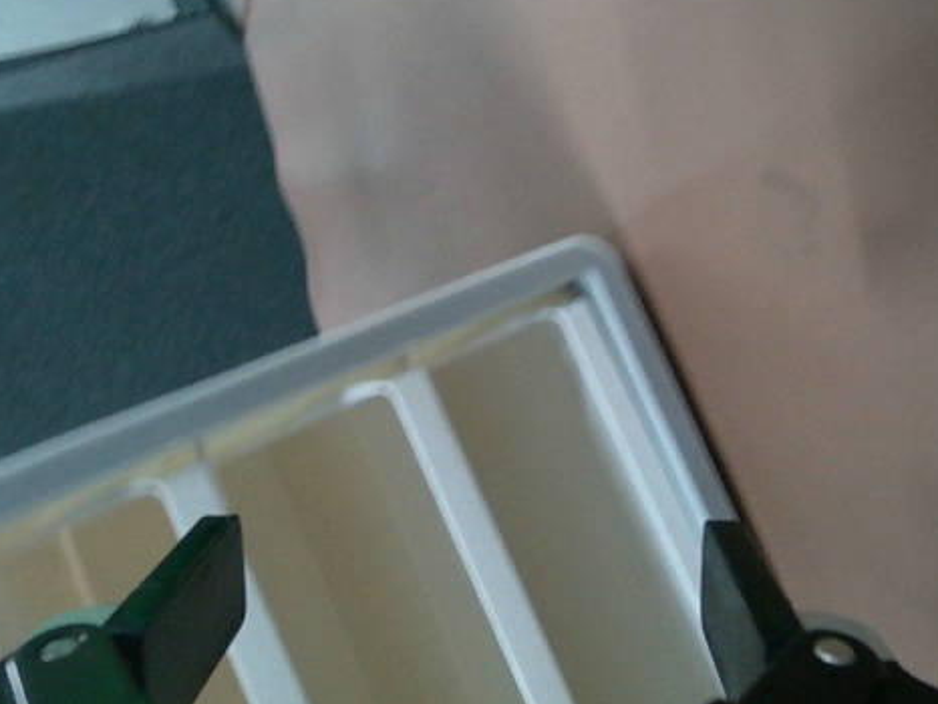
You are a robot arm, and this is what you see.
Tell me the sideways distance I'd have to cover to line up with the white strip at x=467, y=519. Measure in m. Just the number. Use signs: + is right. -0.006
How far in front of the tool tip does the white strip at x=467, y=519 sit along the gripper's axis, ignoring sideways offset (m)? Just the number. 0.068
